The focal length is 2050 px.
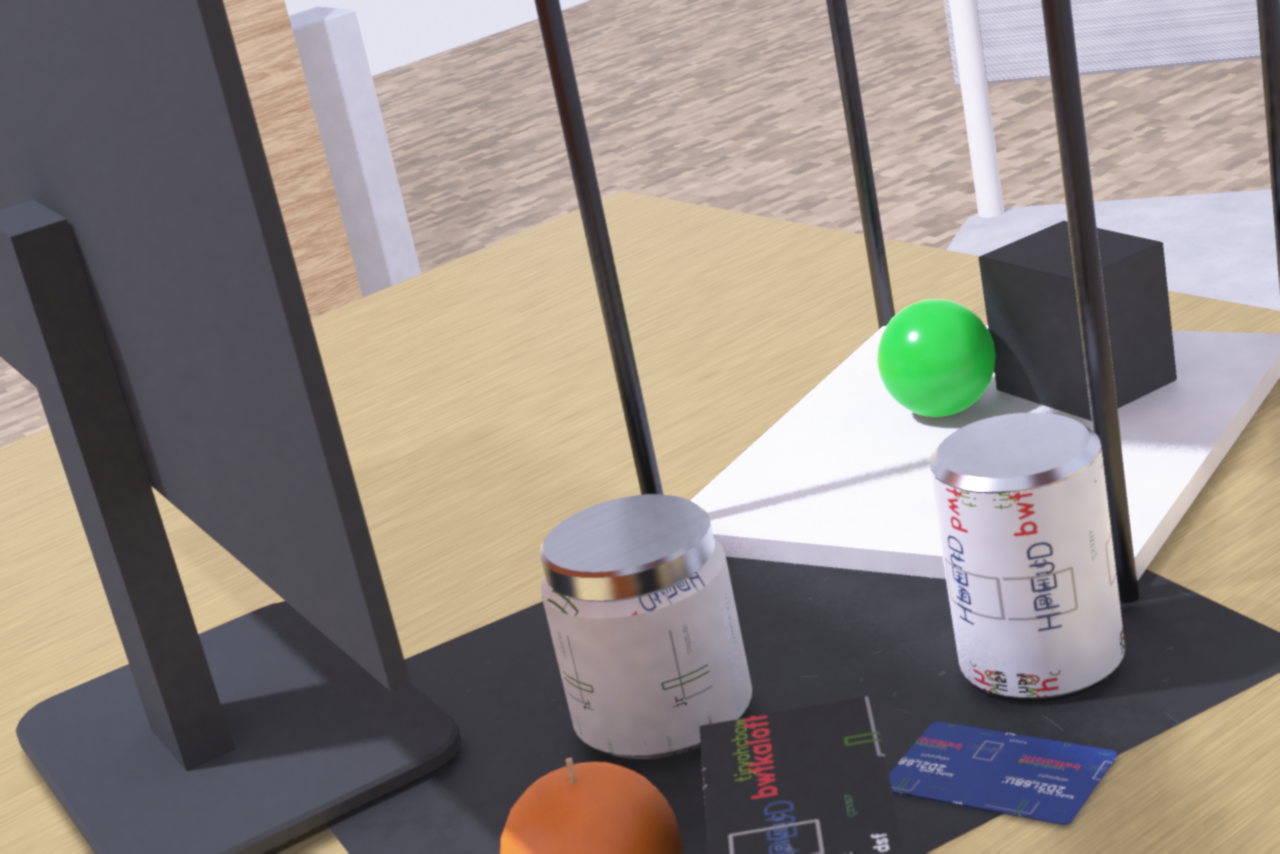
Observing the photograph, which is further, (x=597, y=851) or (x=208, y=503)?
(x=208, y=503)

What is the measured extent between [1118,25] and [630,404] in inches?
48.12

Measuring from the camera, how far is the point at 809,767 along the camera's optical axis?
0.756 meters

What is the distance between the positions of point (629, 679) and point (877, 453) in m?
0.295

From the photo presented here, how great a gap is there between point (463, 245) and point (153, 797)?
10.630 feet

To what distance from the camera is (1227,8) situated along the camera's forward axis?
2.067m

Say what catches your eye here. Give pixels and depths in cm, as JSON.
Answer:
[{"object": "box", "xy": [1051, 322], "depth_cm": 112.1}, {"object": "ball", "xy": [936, 358], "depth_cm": 112.9}]

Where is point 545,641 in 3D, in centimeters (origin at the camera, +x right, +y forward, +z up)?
(-4.8, 104.2, -10.9)

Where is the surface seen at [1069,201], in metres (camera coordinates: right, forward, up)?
(0.187, 0.890, 0.098)

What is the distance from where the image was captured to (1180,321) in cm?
126.3

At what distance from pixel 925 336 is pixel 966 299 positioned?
247 mm

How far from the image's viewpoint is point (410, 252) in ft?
12.541

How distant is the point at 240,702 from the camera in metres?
1.025

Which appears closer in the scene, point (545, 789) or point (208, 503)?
point (545, 789)

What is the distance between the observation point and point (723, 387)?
1.310m

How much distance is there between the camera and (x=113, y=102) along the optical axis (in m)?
0.747

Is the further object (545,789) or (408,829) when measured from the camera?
(408,829)

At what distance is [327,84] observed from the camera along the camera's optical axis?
11.974 ft
